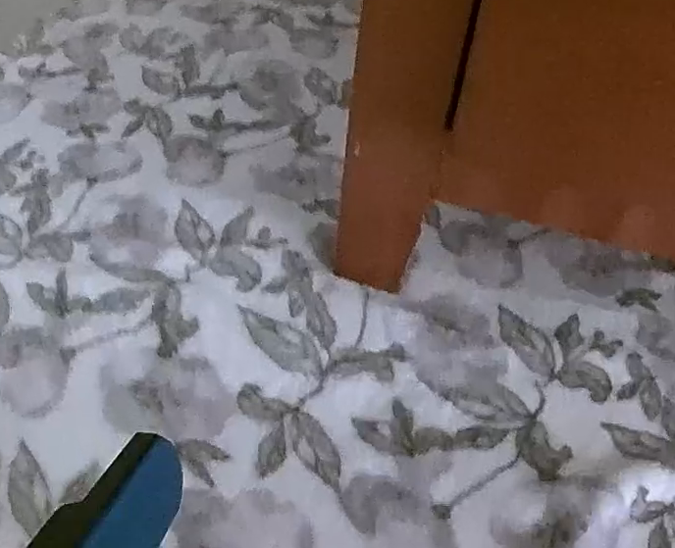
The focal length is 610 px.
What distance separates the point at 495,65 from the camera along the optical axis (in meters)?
0.226

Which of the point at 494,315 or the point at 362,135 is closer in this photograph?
the point at 362,135

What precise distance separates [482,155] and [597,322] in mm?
147

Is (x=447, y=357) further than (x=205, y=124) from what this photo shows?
No

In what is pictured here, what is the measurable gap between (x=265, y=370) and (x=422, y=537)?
116 mm

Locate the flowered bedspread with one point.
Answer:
[92,329]

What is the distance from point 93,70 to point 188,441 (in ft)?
1.191

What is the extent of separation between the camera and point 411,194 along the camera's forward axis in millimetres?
293

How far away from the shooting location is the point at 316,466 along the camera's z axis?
0.277 m

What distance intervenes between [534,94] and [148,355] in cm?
23.1

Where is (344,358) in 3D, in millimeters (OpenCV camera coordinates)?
(3, 44, 316)

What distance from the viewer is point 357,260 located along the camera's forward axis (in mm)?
338

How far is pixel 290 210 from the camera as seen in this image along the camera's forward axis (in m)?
0.383

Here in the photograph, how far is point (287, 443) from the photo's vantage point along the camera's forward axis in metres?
0.284

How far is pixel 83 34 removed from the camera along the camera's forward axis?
1.734ft

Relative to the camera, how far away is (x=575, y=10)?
0.199 metres

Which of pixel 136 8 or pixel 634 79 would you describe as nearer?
pixel 634 79

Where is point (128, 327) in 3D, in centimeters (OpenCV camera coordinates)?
(-11.7, 3.0, 32.0)
